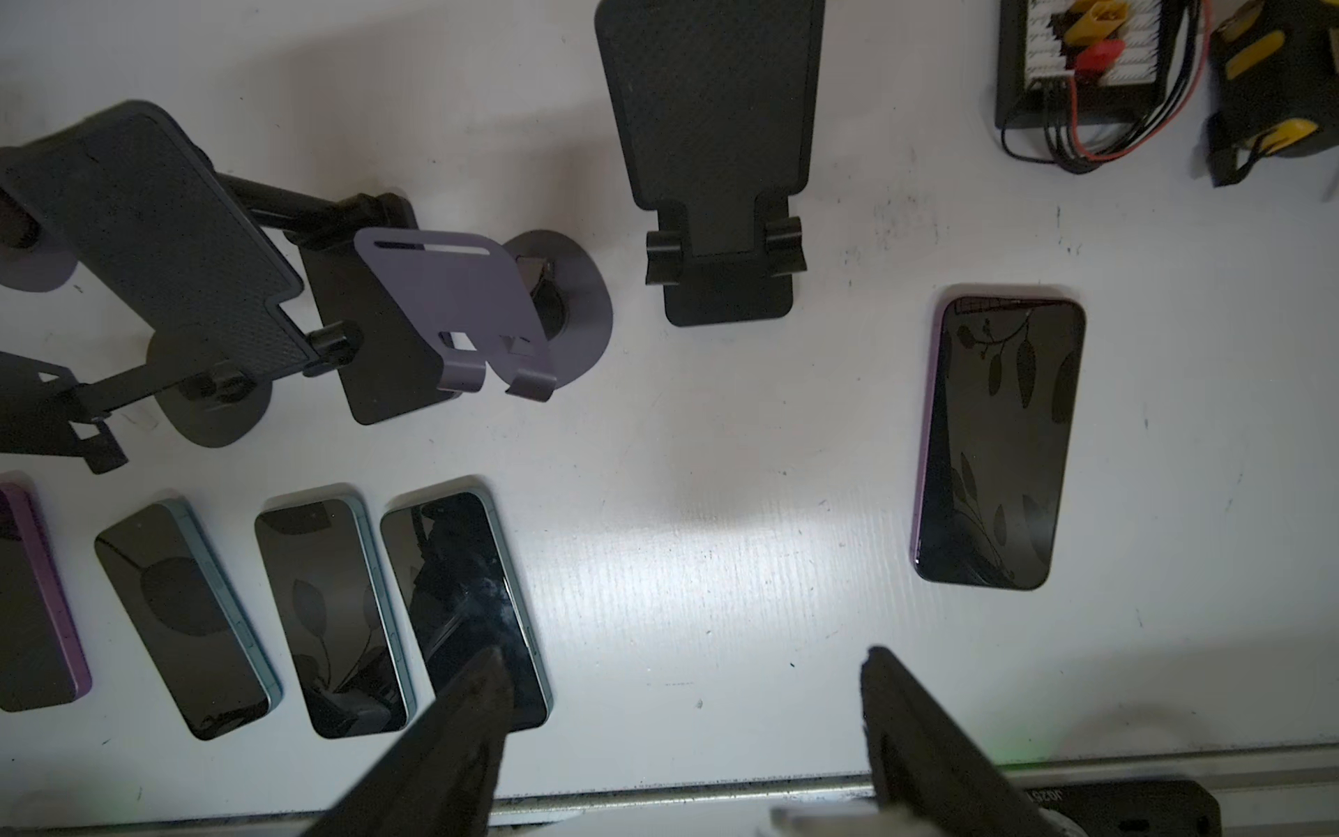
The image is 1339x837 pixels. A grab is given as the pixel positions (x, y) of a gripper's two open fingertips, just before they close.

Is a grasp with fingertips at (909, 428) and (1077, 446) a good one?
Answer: Yes

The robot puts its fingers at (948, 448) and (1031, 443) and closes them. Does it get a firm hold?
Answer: No

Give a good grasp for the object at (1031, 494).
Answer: [[907, 448], [1075, 444]]

